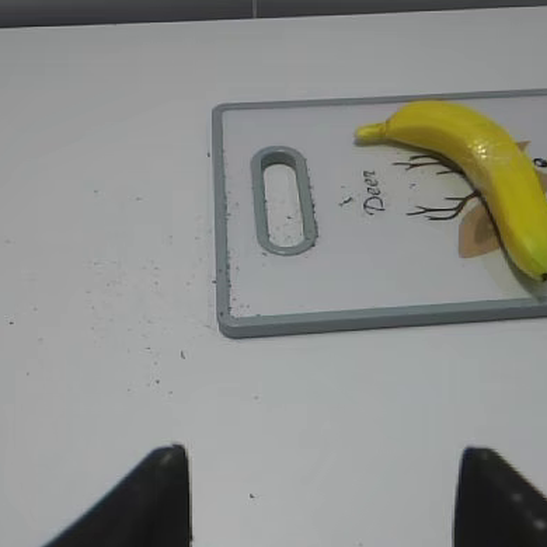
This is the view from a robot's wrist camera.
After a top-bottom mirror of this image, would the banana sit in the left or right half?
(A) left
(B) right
B
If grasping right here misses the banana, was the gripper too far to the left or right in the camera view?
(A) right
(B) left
B
